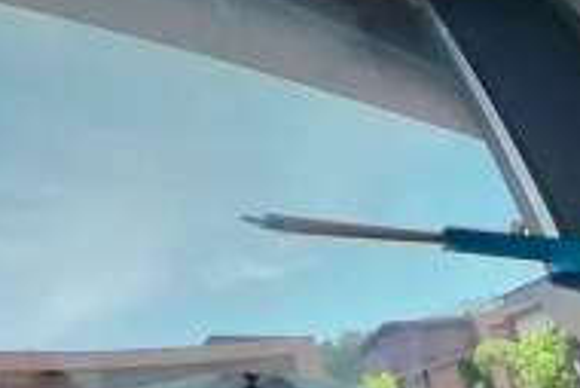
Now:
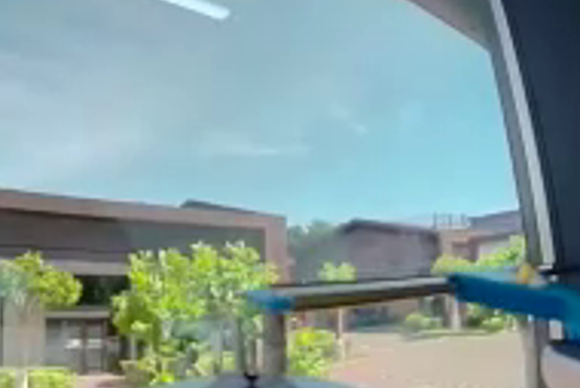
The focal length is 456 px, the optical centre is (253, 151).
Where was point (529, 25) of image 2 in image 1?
[565, 198]
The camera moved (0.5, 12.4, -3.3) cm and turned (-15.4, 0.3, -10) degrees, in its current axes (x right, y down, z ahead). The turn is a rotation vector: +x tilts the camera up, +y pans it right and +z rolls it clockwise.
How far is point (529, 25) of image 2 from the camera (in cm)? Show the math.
Match in image 1: (565, 198)
Lens distortion: too large to triangulate
Depth ~ 43.3 cm
